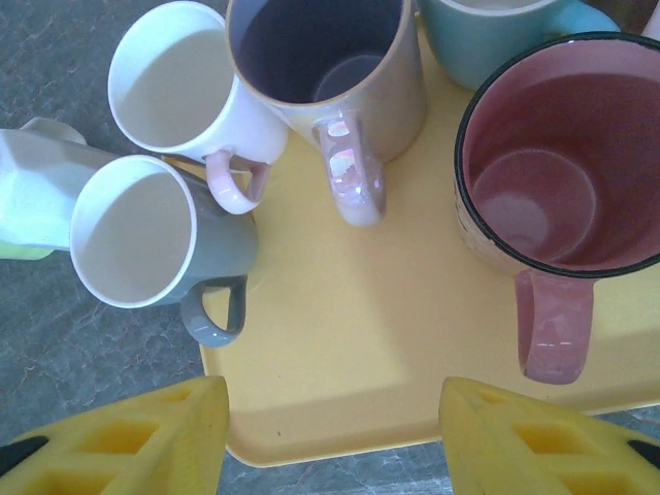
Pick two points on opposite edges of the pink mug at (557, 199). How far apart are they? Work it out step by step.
Physical size: about 12.9 cm
Endpoints: (557, 39), (557, 384)
Apparent size = 384 - 39 = 345 px
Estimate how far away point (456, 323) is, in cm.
25.7
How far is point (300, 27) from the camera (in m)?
0.226
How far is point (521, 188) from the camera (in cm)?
24.7
